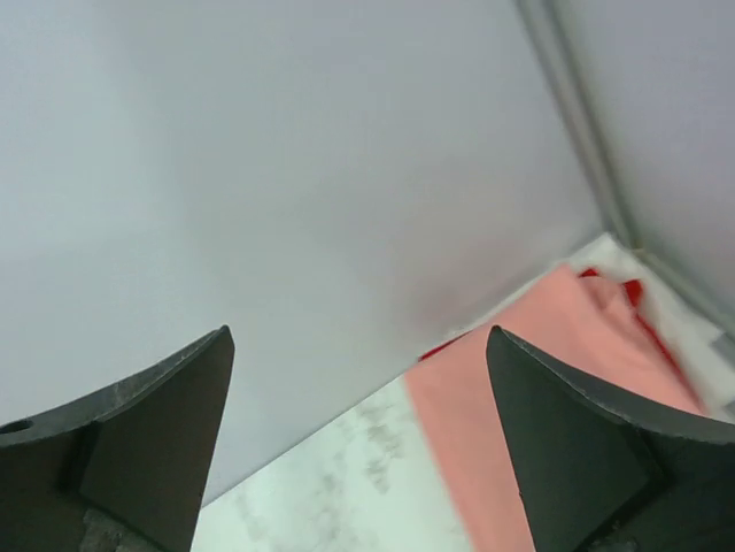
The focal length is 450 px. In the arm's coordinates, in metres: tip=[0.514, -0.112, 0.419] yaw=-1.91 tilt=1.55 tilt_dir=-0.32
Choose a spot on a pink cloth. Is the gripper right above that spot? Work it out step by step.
Pink cloth: at (575, 319)
Where the gripper would land: (612, 525)
Error right in the image ≈ 0.034 m, ignoring height (the point only appears left of the landing spot because of the viewpoint)
Error up in the image ≈ 0.187 m
Image right, in the arm's axes = (cos(yaw), sin(yaw)) = (cos(-1.91), sin(-1.91)) = (-0.333, -0.943)
Image up, in the arm's axes = (-sin(yaw), cos(yaw)) = (0.943, -0.333)
Move = error right × image right + error up × image up = 0.034 × (-0.333, -0.943) + 0.187 × (0.943, -0.333) = (0.165, -0.094) m
Goal = tip + move = (0.514, -0.112) + (0.165, -0.094) = (0.679, -0.206) m
Distance to move = √(0.165² + (-0.094)²) = 0.190 m
Lined up (within 0.02 m)? 0.190 ≥ 0.02, so no
